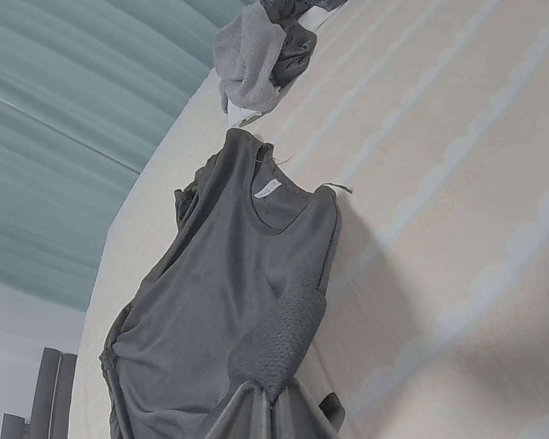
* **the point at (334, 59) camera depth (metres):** 0.351
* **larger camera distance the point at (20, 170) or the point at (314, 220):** point at (20, 170)
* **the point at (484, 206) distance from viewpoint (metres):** 0.138
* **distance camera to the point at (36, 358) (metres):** 1.643
